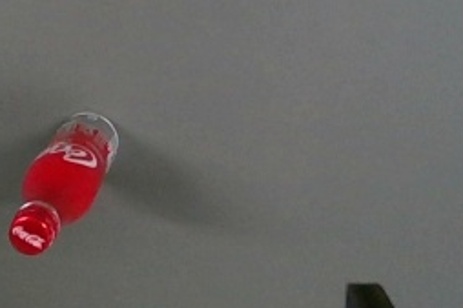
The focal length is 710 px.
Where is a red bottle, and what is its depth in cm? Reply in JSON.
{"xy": [62, 179], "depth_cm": 48.4}
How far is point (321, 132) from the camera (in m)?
0.606
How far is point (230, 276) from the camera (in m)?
0.635
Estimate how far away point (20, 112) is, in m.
0.614
